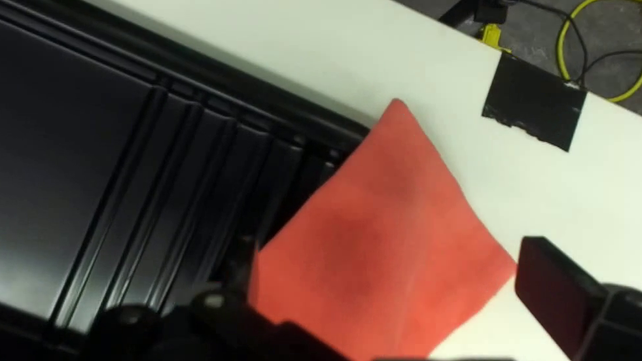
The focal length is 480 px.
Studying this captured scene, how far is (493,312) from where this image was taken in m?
0.24

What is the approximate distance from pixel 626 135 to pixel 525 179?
6.0cm

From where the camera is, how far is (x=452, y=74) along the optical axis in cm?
24.3

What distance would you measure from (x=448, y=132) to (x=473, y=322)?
0.10 m

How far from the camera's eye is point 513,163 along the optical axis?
24.7 cm

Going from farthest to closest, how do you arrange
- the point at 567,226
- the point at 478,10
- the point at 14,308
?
the point at 478,10, the point at 567,226, the point at 14,308

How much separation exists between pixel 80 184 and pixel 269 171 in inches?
3.33

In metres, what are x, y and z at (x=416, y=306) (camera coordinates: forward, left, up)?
(0.227, -0.045, -0.059)

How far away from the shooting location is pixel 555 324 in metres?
0.14

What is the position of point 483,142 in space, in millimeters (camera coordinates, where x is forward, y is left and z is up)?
(245, -80, 19)

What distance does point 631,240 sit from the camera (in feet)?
0.84

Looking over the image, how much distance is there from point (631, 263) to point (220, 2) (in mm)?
244

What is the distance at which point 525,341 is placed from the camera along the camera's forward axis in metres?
0.24

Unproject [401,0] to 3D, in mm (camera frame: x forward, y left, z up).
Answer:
(1075, -174, 393)

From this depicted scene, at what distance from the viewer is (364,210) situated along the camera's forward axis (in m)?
0.21

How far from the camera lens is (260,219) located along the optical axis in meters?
0.22

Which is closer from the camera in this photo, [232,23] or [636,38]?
[232,23]

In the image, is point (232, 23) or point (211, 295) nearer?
point (211, 295)

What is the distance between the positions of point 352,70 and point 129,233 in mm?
129

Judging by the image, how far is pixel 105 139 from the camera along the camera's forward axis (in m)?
0.21

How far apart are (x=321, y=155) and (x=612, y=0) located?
1231mm

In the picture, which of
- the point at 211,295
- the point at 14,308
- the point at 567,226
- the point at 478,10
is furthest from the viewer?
the point at 478,10
